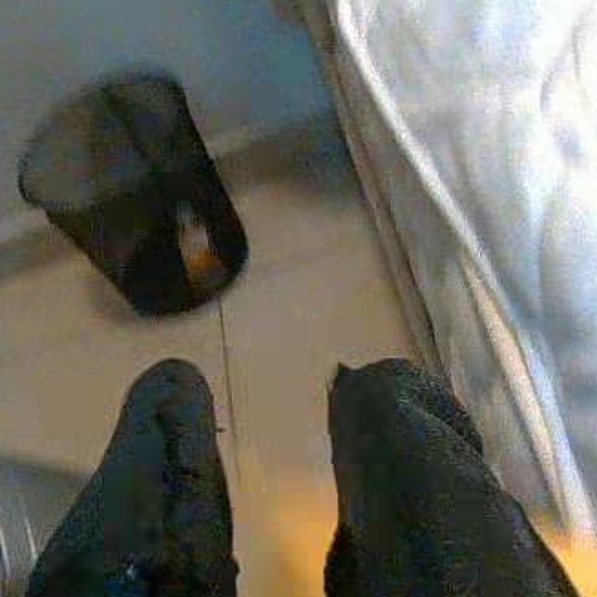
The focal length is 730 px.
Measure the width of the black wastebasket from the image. 21.4 centimetres
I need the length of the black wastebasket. 32.7 centimetres
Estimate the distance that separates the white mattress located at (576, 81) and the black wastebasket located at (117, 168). 80.4 centimetres
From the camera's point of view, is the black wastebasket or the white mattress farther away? the black wastebasket
